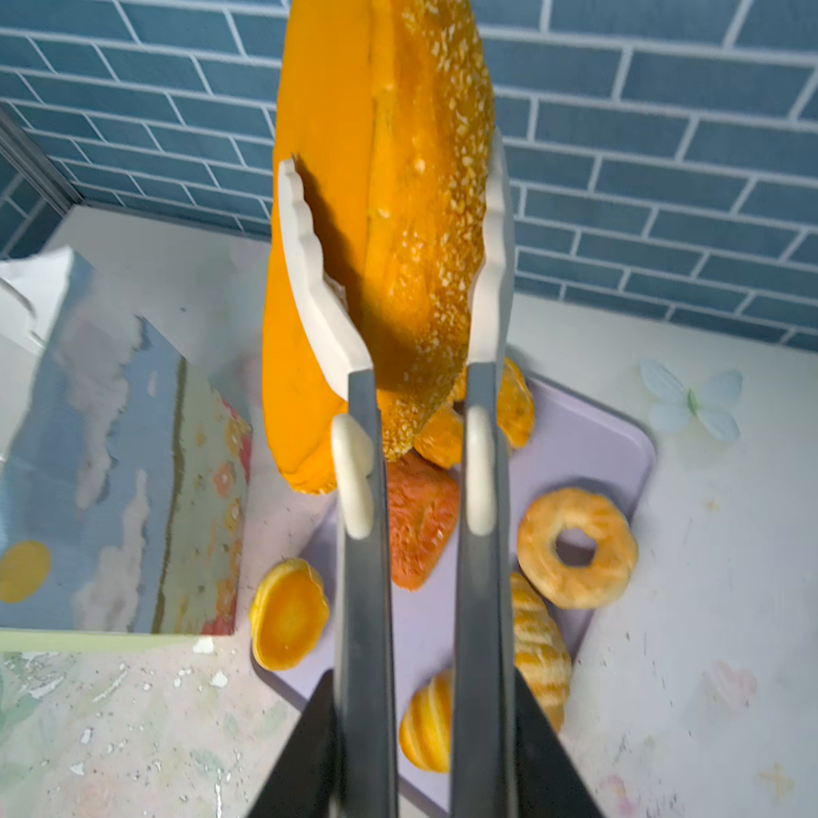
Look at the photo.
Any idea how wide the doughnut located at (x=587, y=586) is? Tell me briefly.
Roughly 4.0 in.
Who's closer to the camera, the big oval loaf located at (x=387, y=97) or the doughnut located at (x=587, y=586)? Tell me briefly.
Looks like the big oval loaf.
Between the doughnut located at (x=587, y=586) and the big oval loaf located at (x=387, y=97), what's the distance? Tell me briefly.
Around 15.3 in, point to point.
